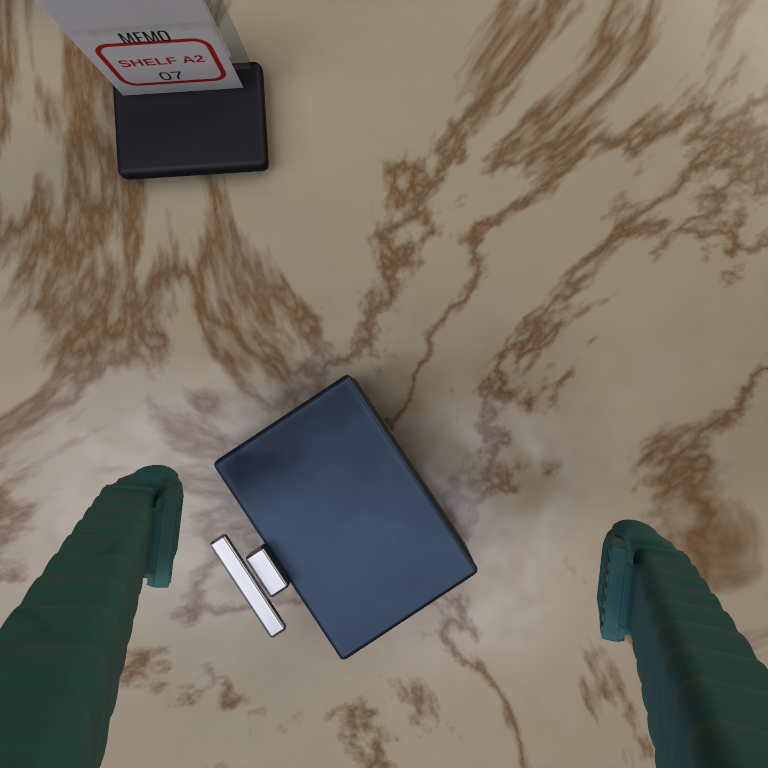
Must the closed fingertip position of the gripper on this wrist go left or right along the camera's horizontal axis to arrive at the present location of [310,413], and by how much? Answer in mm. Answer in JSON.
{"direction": "left", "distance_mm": 43}

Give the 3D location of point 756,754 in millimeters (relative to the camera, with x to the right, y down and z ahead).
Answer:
(63, 62, 106)

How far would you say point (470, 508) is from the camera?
15.62 inches

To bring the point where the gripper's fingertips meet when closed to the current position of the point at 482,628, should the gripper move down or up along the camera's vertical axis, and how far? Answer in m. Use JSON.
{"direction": "down", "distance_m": 0.080}

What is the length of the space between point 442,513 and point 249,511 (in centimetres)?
10.6

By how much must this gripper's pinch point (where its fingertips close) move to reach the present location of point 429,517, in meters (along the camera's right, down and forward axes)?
(0.022, -0.001, 0.048)

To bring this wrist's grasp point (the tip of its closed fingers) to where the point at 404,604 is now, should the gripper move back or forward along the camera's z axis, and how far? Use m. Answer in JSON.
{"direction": "forward", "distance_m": 0.048}

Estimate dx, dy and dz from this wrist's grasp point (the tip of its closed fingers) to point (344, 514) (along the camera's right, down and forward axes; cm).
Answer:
(-2.4, -0.3, 4.9)

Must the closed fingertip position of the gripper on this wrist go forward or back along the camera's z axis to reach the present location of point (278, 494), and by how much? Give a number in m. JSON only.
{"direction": "forward", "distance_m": 0.049}

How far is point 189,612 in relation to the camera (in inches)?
15.67

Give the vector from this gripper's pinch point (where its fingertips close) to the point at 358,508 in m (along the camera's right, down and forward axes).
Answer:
(-0.016, -0.006, 0.048)

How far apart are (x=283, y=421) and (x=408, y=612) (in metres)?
0.124

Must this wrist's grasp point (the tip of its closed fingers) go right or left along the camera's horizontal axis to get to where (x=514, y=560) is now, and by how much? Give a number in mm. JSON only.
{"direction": "right", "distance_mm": 79}

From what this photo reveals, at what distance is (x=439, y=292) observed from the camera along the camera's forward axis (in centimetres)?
39.8

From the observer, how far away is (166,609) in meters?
0.398

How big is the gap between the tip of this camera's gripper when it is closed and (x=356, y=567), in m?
0.057

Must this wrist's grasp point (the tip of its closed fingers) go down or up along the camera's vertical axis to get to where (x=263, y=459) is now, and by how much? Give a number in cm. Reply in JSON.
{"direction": "up", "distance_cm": 3.3}

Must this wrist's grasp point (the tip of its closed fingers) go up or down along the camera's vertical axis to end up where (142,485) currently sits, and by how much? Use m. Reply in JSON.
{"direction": "up", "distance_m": 0.031}

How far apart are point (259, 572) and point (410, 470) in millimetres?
96

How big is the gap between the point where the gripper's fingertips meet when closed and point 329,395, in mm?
89
